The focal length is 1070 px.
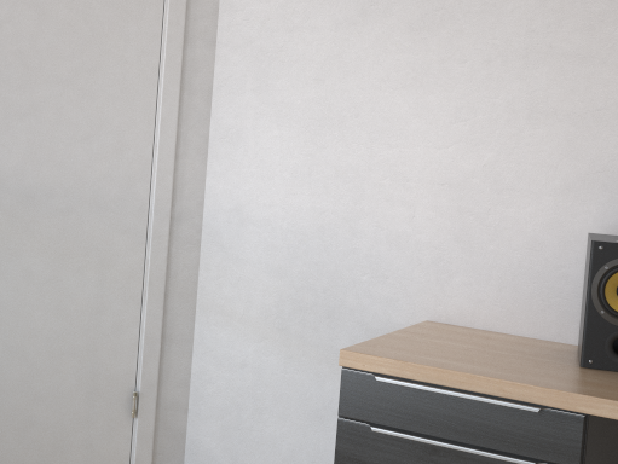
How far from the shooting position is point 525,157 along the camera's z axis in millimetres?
3098

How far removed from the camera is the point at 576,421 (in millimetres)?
2470

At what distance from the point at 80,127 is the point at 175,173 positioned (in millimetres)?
349

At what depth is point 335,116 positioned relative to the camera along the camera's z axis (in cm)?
337

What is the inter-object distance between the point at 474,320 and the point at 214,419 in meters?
0.99

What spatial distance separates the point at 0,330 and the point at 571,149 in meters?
1.87

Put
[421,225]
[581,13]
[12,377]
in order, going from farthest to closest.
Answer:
[12,377] → [421,225] → [581,13]

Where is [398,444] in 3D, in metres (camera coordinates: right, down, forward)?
(0.22, 0.52, 2.68)

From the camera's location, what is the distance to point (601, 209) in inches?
118

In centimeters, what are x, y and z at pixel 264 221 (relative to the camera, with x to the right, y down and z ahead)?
(-15, -3, 351)

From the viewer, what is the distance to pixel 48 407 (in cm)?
355

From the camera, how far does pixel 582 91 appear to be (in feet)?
9.88

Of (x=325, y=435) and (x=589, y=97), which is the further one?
(x=325, y=435)

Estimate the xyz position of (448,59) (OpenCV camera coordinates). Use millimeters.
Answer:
(417, -516, 3190)

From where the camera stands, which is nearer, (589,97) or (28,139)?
(589,97)

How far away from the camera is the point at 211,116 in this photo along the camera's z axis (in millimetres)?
3589

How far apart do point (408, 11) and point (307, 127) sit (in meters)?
0.49

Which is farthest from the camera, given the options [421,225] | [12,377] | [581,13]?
[12,377]

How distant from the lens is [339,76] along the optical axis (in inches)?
132

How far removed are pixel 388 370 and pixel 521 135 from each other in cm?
86

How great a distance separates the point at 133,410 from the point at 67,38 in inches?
49.2

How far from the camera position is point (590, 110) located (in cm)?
300

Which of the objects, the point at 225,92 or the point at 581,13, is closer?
the point at 581,13
